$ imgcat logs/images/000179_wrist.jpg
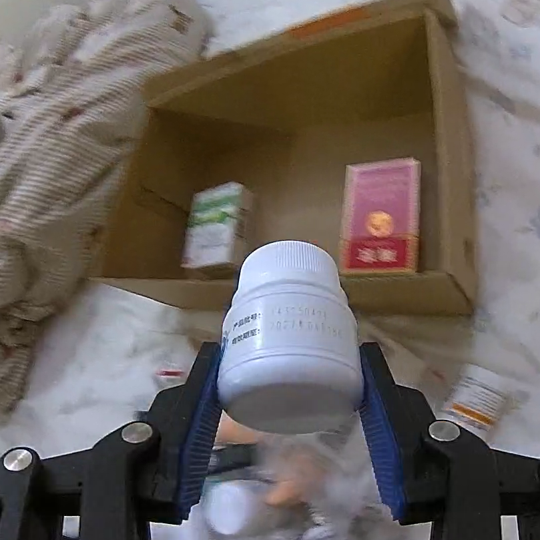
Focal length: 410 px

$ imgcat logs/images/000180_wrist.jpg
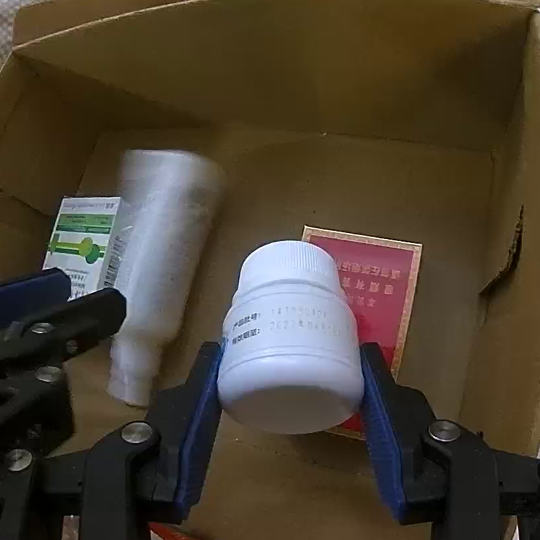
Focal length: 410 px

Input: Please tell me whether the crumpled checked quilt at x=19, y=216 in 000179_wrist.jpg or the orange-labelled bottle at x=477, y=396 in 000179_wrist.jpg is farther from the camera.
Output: the crumpled checked quilt
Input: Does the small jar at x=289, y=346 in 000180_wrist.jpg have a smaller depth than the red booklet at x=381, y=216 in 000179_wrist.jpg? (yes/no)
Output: yes
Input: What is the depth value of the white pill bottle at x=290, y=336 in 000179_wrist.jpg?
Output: ~10.0 cm
